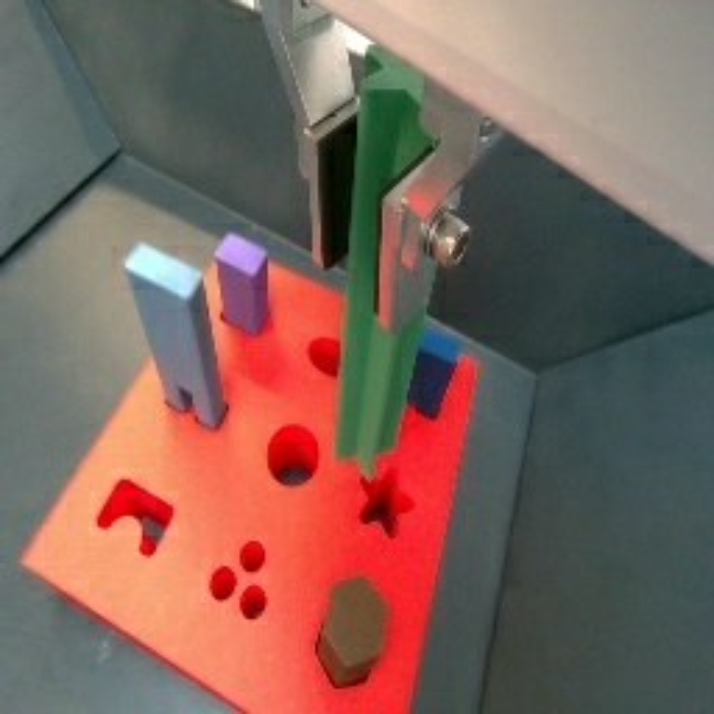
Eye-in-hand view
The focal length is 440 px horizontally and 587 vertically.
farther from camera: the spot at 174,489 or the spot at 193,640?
spot at 174,489
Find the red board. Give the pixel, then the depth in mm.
168,517, 290 millimetres
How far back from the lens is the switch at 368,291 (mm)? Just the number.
switch not found
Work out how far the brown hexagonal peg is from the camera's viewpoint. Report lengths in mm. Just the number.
203
